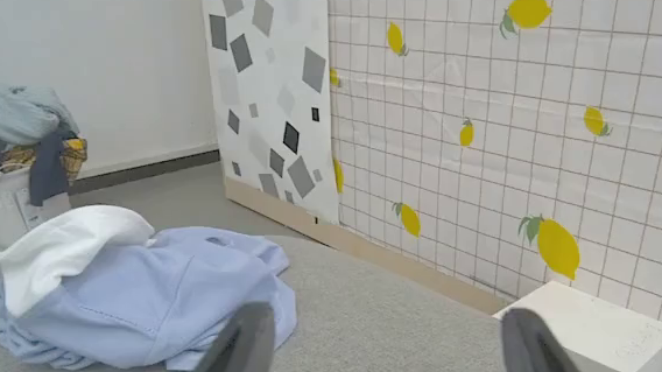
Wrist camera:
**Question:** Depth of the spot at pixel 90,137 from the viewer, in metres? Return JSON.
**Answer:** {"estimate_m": 1.937}

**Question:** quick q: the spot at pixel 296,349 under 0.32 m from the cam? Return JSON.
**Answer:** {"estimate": false}

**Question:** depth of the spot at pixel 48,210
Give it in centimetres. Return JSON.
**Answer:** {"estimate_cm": 146.8}

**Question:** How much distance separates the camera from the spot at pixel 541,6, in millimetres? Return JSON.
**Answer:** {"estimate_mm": 875}

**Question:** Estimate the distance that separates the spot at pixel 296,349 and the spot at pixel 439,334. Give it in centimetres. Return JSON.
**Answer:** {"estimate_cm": 11.0}

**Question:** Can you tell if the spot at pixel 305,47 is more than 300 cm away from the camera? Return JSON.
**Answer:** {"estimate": false}

